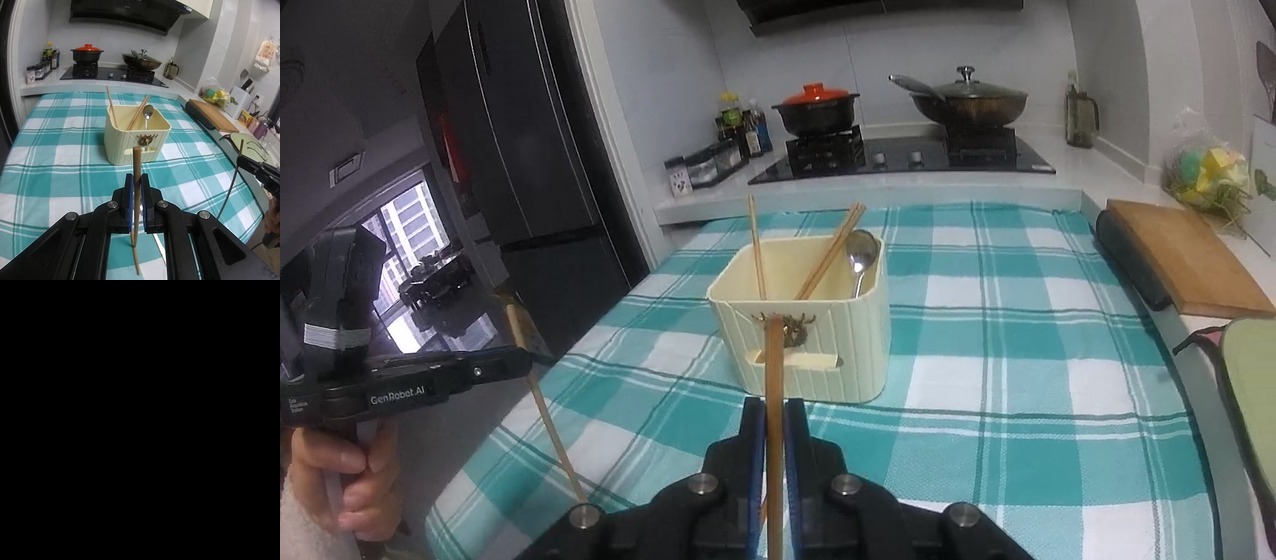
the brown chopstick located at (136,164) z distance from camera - 115 millimeters
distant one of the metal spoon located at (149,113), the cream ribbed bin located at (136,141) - the metal spoon
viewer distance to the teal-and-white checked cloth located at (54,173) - 291 millimeters
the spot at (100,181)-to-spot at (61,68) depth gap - 556 millimeters
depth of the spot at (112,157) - 354 millimeters
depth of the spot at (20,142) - 321 millimeters
